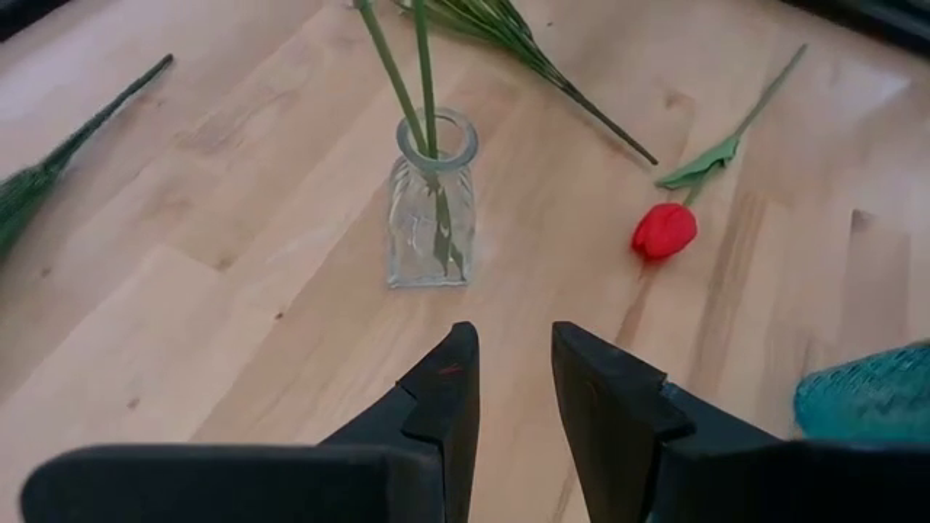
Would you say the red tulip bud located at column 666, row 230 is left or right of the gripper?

Right!

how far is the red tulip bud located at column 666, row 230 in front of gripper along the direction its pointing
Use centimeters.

Roughly 20.8 cm.

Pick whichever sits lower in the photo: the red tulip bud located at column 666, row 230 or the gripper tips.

The gripper tips are lower in the photo.

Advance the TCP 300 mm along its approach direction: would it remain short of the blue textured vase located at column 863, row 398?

no

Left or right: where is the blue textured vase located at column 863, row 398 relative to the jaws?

Looks like right.

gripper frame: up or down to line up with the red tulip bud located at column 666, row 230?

In the end effector's frame, pointing straight at the red tulip bud located at column 666, row 230 requires the gripper to move down.

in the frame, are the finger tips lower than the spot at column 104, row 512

No.

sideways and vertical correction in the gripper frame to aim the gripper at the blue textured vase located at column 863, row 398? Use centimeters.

The gripper should go 20.9 cm right and 10.2 cm down.

